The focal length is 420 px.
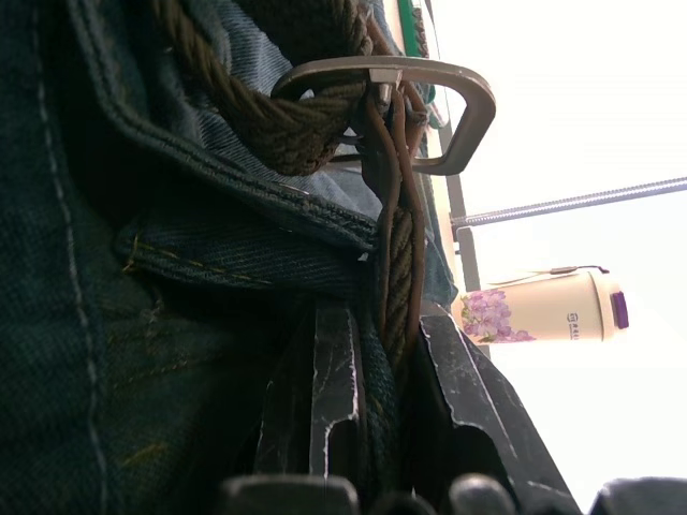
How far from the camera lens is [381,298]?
7.5 cm

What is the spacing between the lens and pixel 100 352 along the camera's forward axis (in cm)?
6.5

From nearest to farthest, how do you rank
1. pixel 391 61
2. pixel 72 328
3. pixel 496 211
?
1. pixel 72 328
2. pixel 391 61
3. pixel 496 211

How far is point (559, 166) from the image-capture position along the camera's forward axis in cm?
78.1

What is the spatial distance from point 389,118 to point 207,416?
2.74 inches

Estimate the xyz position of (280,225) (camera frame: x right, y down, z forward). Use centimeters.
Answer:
(-1.2, -0.6, 8.1)

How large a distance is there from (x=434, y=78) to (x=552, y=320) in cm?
47.2

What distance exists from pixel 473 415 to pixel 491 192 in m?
0.80

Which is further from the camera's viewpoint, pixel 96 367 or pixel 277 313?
pixel 277 313

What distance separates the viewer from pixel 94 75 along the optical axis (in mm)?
67

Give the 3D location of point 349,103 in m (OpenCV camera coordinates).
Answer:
(0.001, -0.032, 0.086)

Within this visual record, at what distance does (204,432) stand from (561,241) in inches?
32.22

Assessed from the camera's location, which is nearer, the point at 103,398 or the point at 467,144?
the point at 103,398

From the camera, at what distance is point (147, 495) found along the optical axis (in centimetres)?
6.7

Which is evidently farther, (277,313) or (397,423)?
(277,313)

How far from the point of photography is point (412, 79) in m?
0.09

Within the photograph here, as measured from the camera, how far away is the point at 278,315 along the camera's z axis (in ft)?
0.30

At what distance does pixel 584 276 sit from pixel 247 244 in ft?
1.66

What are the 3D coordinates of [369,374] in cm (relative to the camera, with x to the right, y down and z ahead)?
(0.4, 1.9, 6.8)

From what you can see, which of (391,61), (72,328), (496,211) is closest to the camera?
(72,328)

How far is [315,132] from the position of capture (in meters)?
0.08

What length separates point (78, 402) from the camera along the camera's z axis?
0.201 feet
